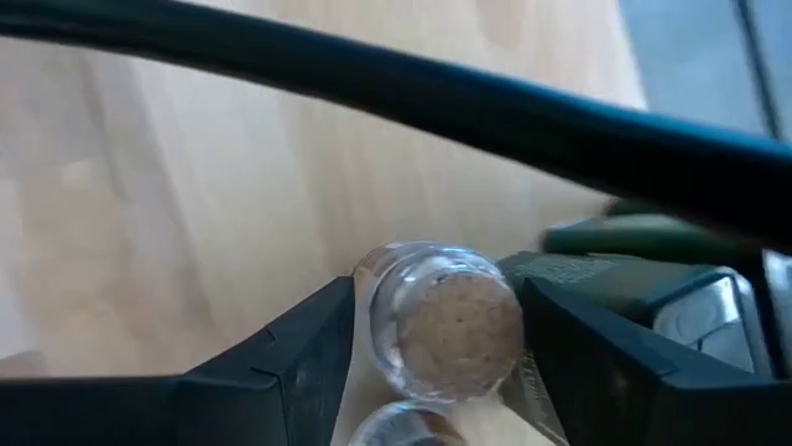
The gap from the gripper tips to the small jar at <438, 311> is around 0.6in.
